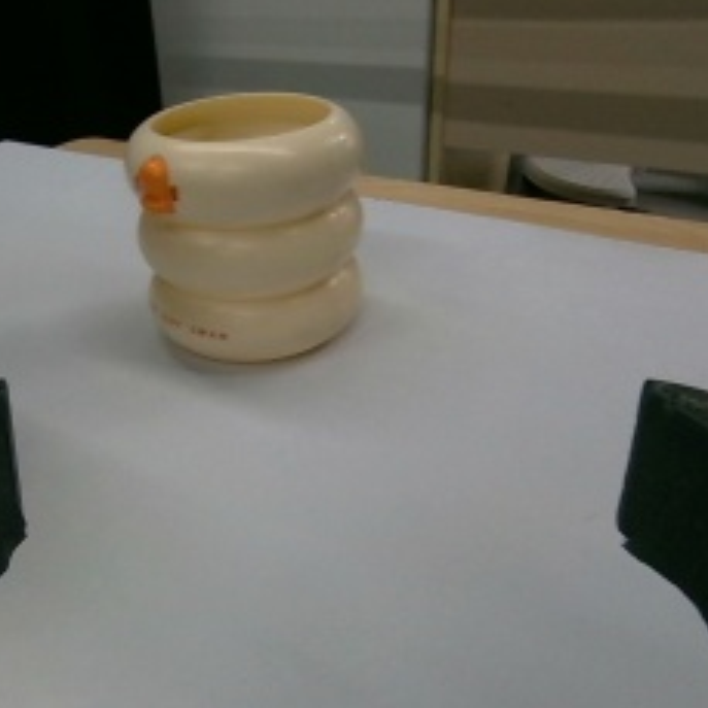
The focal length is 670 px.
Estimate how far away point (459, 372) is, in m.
0.29
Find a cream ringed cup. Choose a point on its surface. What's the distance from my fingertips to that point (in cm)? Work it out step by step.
Where the fingertips would meet: pixel (311, 403), depth ≈ 11.2 cm
Cream ringed cup: pixel (251, 236), depth ≈ 26.8 cm
Forward = object depth - fingertip depth = 26.8 - 11.2 = 15.6 cm
Right of the fingertips ≈ -1.1 cm
Down from the fingertips ≈ -5.7 cm
Distance = √(forward² + right² + down²) = √(15.6² + (-1.1)² + (-5.7)²) = 16.6 cm
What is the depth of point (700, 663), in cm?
17.3
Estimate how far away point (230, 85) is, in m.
1.65
